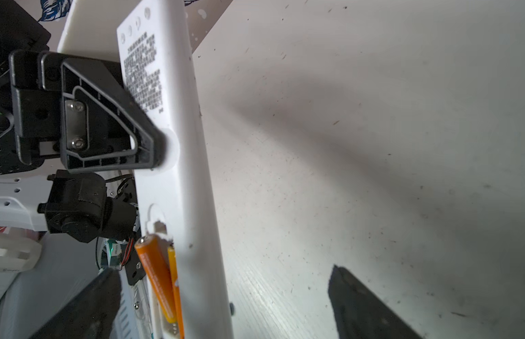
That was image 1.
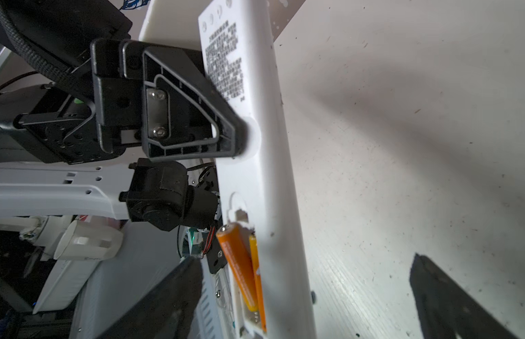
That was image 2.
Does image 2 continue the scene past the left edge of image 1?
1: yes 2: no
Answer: 1
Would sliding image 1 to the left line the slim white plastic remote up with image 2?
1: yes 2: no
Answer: 2
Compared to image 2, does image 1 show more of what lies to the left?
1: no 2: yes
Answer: 1
